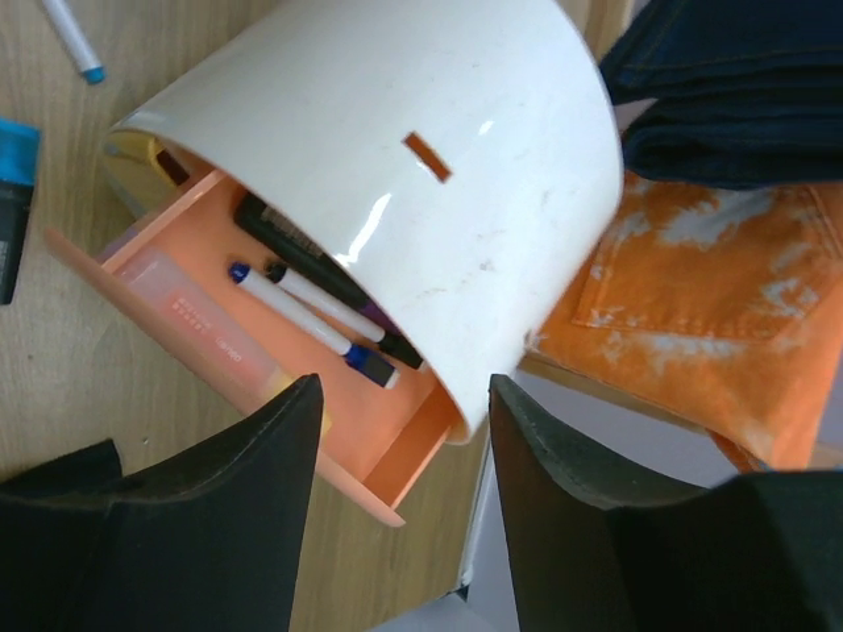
How far does the camera sit from the white marker at (287, 279)? (in millimetres) A rough figure will do. Number only.
Answer:
228
distance from fingertips to the blue cap at (21, 134)? (in millimetres) A rough figure will do. Number only.
Answer:
289
Report the distance the blue-and-white pen at (361, 358) lies ahead of the fingertips along the gripper's heading. (in millimetres) A rough figure will do. Number only.
Answer:
75
How far apart are the fingertips and the slim white pen at (66, 25)? (in millimetres) A rough figure will do. Number only.
Answer:
312
gripper has to go left to reach the blue-and-white pen at (361, 358)? Answer yes or no.
Answer:
Yes.
